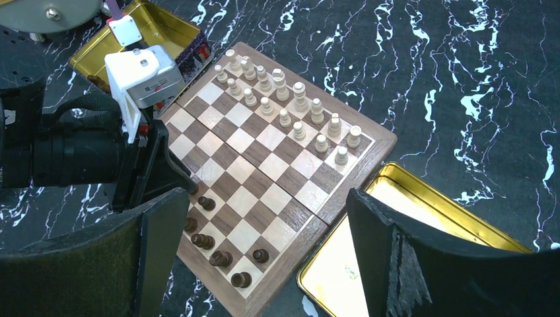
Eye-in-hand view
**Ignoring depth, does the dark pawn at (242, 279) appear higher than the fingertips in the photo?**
No.

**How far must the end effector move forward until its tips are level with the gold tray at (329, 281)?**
Roughly 2.1cm ahead of the tips.

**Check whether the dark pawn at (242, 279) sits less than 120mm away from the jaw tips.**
no

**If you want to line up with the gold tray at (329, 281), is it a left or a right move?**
Should be right.

